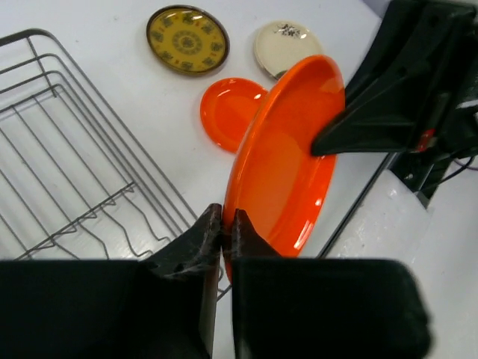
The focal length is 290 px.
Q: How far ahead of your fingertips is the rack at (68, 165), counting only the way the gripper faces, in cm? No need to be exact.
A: 21 cm
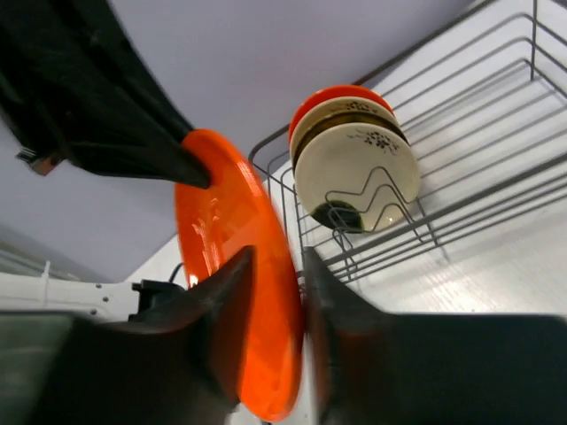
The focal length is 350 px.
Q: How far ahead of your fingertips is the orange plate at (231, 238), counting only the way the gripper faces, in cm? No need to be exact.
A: 4 cm
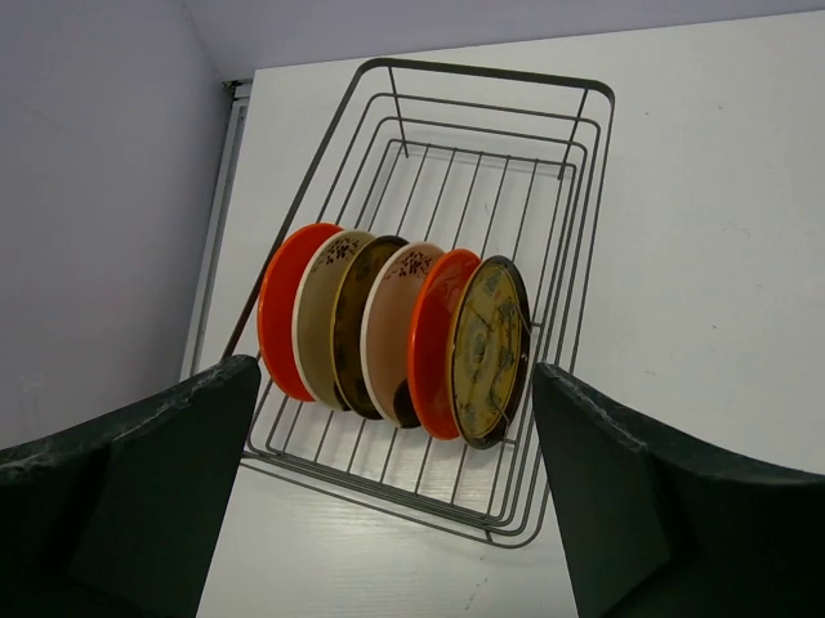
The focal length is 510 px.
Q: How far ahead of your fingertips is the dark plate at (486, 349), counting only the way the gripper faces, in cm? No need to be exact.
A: 15 cm
